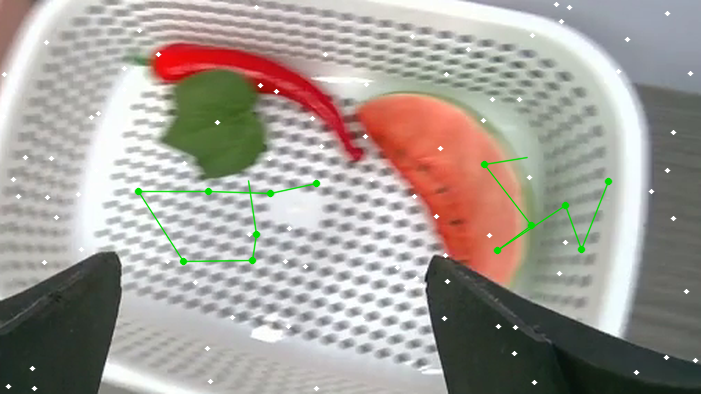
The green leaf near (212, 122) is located 23.4 cm from the end effector's fingertips.
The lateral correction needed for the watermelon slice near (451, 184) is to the right.
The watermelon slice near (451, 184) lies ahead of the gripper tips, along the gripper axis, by 14.2 cm.
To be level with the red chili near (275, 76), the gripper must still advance 21.7 cm.
